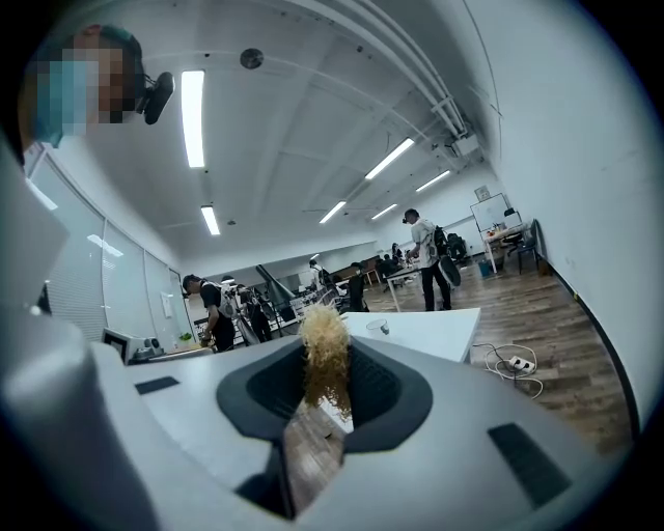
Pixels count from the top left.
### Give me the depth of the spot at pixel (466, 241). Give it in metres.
About 4.675 metres.

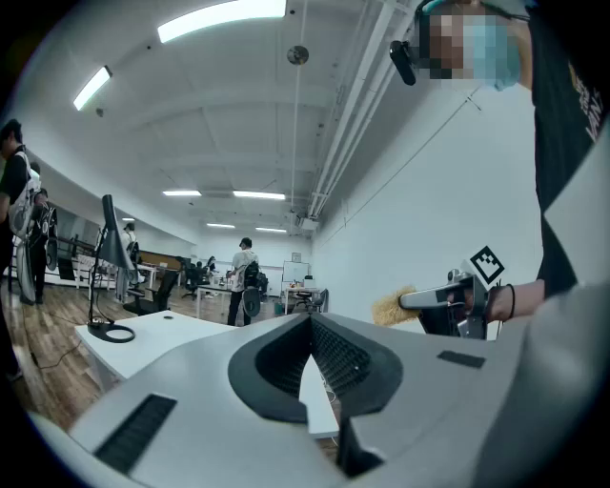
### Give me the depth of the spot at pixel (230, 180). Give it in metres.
About 3.934 metres.

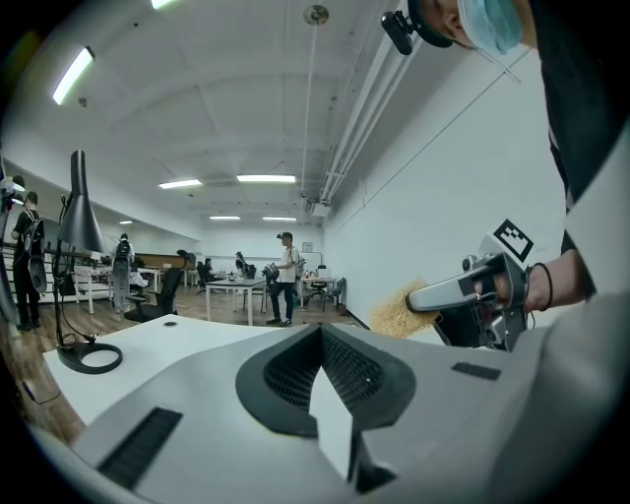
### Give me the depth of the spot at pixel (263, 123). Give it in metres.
About 2.400 metres.

